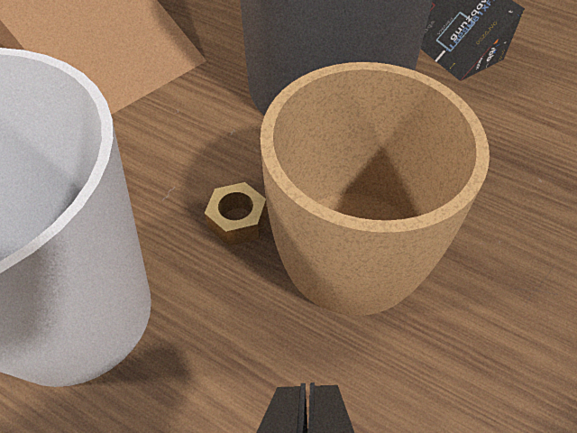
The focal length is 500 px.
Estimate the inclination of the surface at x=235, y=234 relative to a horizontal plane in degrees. 90
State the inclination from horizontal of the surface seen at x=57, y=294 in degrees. 83
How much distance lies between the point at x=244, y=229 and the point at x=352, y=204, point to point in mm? 56
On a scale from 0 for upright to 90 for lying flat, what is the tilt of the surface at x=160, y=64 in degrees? 65
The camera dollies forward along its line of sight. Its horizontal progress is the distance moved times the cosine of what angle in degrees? 56
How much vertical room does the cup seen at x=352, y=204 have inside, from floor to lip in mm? 74
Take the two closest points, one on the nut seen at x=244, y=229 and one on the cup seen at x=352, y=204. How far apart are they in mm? 9
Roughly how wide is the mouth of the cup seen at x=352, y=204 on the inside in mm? 72
